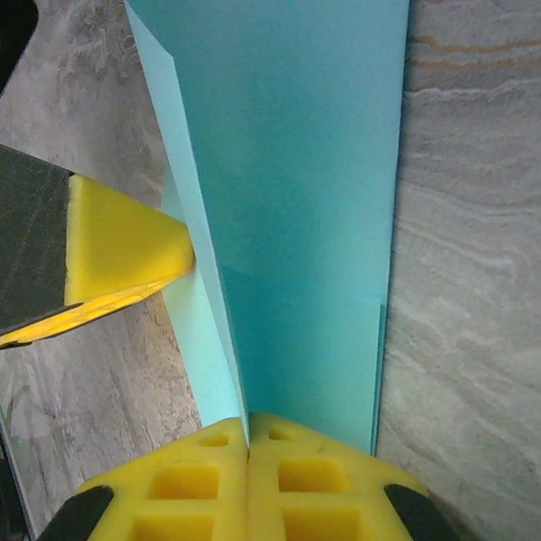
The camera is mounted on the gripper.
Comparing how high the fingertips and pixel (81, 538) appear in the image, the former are higher.
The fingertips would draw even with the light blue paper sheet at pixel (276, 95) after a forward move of 4.0 cm.
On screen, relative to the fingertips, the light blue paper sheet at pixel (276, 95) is higher.
